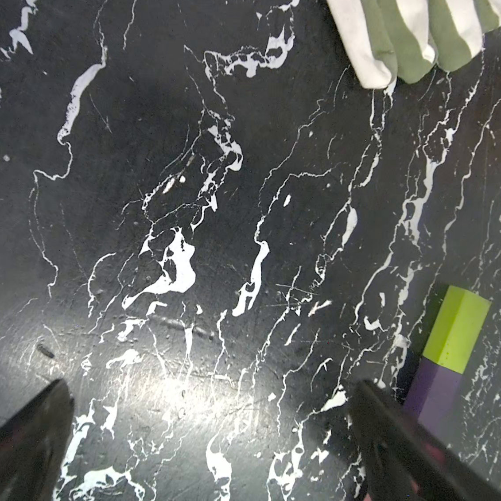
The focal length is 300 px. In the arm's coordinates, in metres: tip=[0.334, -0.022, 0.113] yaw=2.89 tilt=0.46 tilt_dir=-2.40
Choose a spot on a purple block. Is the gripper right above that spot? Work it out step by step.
Purple block: at (431, 396)
Where the gripper would land: (176, 297)
Gap right in the image ≈ 0.198 m
Gap up in the image ≈ -0.086 m
Image right, in the arm's axes = (cos(yaw), sin(yaw)) = (cos(2.89), sin(2.89)) = (-0.969, 0.249)
Image up, in the arm's axes = (-sin(yaw), cos(yaw)) = (-0.249, -0.969)
Move = gap right × image right + gap up × image up = 0.198 × (-0.969, 0.249) + (-0.086) × (-0.249, -0.969) = (-0.170, 0.133) m
New position = tip + move = (0.334, -0.022) + (-0.170, 0.133) = (0.164, 0.111) m
Distance to move = √((-0.170)² + 0.133²) = 0.216 m
Lined up (within 0.02 m)? 0.216 ≥ 0.02, so no
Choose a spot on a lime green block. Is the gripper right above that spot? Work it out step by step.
Lime green block: at (460, 319)
Where the gripper would land: (176, 297)
Gap right in the image ≈ 0.222 m
Gap up in the image ≈ -0.030 m
Image right, in the arm's axes = (cos(yaw), sin(yaw)) = (cos(2.89), sin(2.89)) = (-0.969, 0.249)
Image up, in the arm's axes = (-sin(yaw), cos(yaw)) = (-0.249, -0.969)
Move = gap right × image right + gap up × image up = 0.222 × (-0.969, 0.249) + (-0.030) × (-0.249, -0.969) = (-0.208, 0.084) m
New position = tip + move = (0.334, -0.022) + (-0.208, 0.084) = (0.126, 0.062) m
Distance to move = √((-0.208)² + 0.084²) = 0.224 m
Lined up (within 0.02 m)? 0.224 ≥ 0.02, so no
